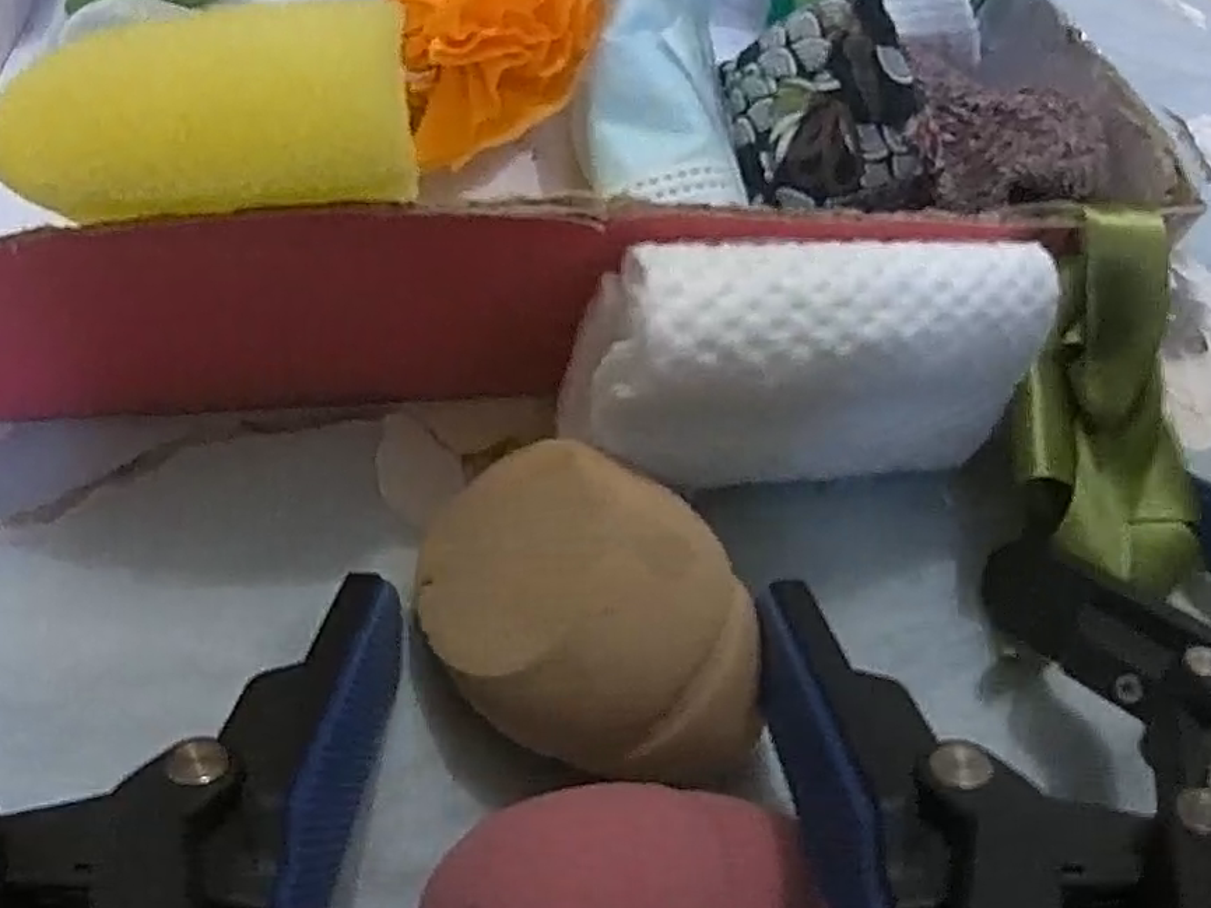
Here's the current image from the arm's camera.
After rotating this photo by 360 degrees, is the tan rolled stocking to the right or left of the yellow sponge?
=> right
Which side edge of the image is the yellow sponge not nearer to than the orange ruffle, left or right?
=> right
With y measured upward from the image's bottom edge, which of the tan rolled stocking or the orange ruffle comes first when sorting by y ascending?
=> the tan rolled stocking
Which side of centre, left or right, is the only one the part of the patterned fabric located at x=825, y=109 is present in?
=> right
